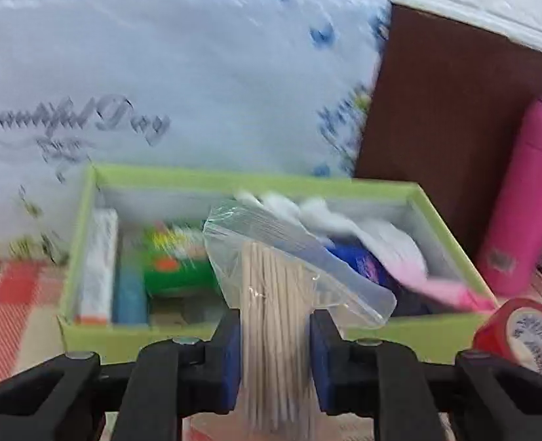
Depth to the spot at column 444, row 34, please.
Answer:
356 mm
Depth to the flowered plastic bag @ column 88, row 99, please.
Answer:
331 mm
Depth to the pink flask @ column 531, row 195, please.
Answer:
406 mm
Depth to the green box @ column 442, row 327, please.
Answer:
289 mm
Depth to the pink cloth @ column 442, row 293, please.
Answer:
293 mm
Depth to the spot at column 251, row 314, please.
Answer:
155 mm
